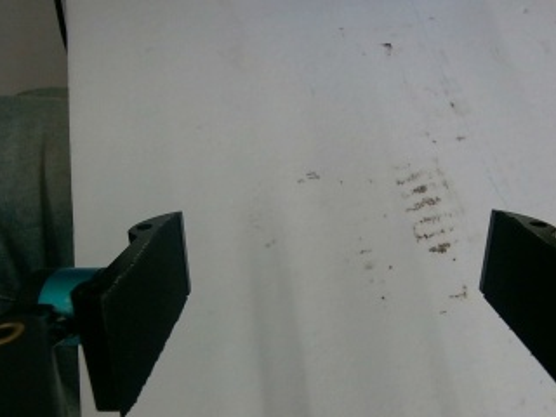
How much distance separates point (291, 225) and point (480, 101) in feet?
0.645

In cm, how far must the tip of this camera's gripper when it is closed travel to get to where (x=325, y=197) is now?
16.1

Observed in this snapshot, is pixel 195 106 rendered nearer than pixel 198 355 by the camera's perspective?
No

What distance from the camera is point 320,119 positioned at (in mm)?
294

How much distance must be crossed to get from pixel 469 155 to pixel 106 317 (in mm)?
295

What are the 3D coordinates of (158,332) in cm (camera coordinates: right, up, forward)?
(-2.6, -2.7, 8.4)

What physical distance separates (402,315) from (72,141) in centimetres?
25.8

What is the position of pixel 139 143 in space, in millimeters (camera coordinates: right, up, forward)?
(-99, 47, 277)

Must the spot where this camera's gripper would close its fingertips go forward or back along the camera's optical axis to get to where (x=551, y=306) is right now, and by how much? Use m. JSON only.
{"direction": "back", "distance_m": 0.037}

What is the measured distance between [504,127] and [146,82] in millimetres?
290

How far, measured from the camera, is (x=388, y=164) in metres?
0.284

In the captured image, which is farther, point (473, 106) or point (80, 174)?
point (473, 106)

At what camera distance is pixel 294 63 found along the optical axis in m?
0.311

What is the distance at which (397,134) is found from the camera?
293 millimetres

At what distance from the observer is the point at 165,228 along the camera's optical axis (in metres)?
0.091

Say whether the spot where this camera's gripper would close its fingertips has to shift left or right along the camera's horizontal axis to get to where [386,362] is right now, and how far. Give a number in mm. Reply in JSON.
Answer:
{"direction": "right", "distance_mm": 55}

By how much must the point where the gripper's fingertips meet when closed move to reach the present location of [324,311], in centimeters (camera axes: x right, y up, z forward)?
(1.6, -6.0, 13.2)

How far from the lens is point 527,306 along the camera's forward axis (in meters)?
0.082

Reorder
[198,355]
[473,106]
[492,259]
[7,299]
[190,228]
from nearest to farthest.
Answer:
[492,259] < [198,355] < [190,228] < [473,106] < [7,299]

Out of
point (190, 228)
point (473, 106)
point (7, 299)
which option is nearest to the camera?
point (190, 228)

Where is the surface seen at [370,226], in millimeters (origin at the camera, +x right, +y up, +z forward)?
(66, -13, 265)

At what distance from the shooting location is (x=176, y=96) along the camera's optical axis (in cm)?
29.2

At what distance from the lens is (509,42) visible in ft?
1.102

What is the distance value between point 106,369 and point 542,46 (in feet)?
1.399

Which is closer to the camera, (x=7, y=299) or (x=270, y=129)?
(x=270, y=129)

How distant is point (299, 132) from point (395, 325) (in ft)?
0.504

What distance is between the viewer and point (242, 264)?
0.251 meters
